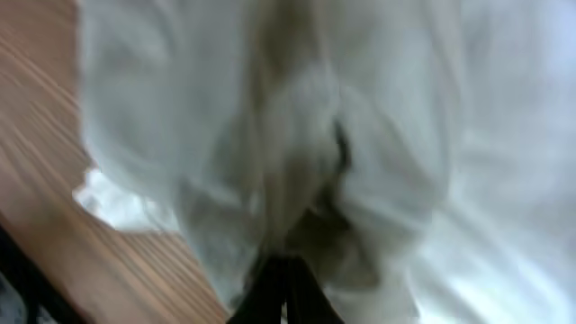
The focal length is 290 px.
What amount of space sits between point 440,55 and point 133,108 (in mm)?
183

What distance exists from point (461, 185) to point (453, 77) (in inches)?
1.92

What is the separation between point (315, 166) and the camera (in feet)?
0.52

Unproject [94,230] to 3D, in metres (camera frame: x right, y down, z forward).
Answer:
(-0.169, 0.062, 0.255)

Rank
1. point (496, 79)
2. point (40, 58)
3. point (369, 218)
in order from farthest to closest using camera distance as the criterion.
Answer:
1. point (40, 58)
2. point (369, 218)
3. point (496, 79)

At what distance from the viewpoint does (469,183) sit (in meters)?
0.13

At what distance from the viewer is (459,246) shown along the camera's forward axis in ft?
0.45

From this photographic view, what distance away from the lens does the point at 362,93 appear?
14.6cm

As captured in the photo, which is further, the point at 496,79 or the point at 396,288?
the point at 396,288

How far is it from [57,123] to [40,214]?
0.11 metres

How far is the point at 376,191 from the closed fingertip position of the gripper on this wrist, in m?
0.07

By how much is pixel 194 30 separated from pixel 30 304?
0.32 metres

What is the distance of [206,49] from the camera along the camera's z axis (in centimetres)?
17.3

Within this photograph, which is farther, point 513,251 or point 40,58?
point 40,58

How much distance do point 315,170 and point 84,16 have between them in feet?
0.67

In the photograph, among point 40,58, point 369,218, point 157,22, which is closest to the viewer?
point 369,218

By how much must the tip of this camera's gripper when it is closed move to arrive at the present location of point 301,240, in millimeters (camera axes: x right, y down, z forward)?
(9, 9, 67)

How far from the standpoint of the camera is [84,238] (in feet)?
0.87

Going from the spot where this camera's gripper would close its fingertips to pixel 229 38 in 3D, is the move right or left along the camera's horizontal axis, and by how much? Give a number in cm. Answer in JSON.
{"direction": "left", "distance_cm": 3.2}

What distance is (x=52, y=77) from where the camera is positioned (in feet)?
0.80

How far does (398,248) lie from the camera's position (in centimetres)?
14.8

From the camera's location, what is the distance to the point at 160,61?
188 mm

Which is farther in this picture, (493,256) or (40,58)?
(40,58)

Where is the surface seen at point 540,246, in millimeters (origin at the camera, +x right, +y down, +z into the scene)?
(108, 36, 122)

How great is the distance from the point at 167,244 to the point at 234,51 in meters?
0.15

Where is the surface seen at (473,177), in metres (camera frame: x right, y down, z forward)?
(0.085, 0.008, 0.131)

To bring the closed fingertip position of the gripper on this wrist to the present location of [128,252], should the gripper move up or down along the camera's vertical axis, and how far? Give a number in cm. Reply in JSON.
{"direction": "down", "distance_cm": 4.1}
